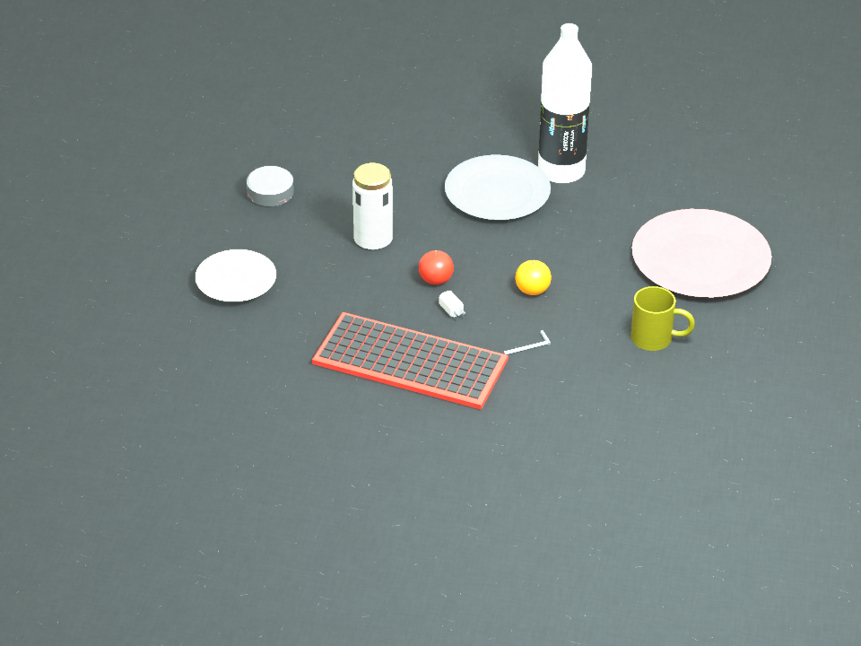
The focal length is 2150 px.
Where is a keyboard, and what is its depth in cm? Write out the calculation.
Location: (411, 360)
Opposite edges: (326, 337), (495, 382)
Span in the image = √((495 - 326)² + (382 - 337)²) = 175 px
Real span ≈ 30.1 cm
Depth = focal length · real span / span in the image = 2150 · 30.1 / 175 = 369.8 cm
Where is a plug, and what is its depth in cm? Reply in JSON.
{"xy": [451, 304], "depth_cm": 368.0}
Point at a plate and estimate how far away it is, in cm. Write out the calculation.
Location: (497, 187)
Opposite edges: (445, 187), (550, 187)
Span in the image = 550 - 445 = 105 px
Real span ≈ 19.2 cm
Depth = focal length · real span / span in the image = 2150 · 19.2 / 105 = 393.1 cm
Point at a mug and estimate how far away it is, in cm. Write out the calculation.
Location: (656, 318)
Opposite edges: (632, 316), (695, 322)
Span in the image = √((695 - 632)² + (322 - 316)²) = 63 px
Real span ≈ 10.5 cm
Depth = focal length · real span / span in the image = 2150 · 10.5 / 63 = 358.3 cm
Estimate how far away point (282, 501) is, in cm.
336.5
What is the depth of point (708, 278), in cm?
377.0
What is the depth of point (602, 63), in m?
4.271
